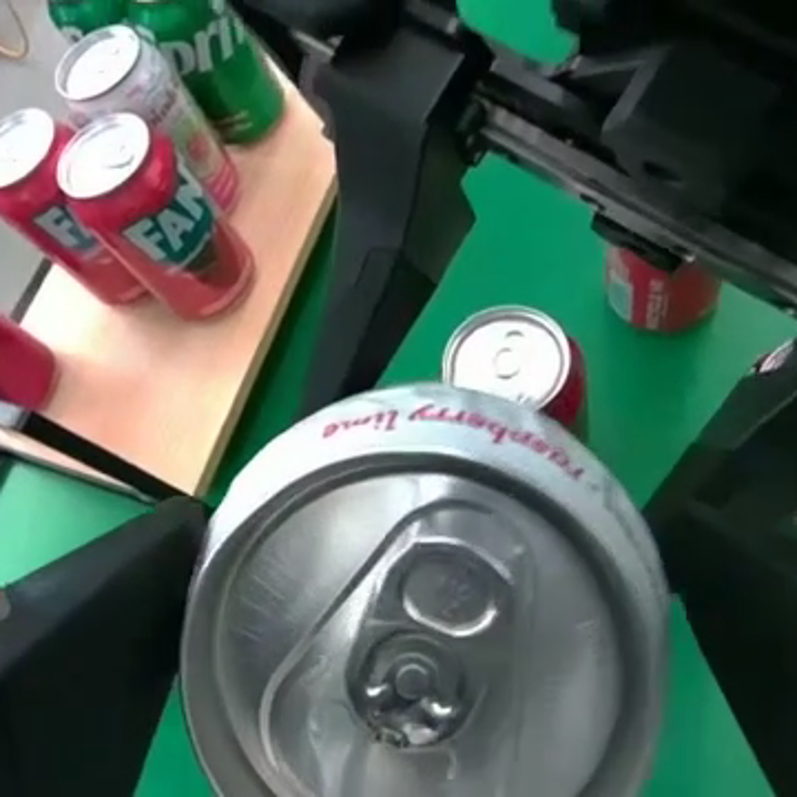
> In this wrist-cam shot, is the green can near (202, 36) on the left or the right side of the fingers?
Hmm, left.
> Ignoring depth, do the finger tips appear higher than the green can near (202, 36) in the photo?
No.
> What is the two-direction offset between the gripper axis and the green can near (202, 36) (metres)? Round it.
Go 0.12 metres left and 0.12 metres up.
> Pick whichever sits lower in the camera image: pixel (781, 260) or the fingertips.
The fingertips are lower in the camera image.
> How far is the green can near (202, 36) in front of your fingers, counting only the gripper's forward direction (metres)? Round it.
Approx. 0.39 metres.
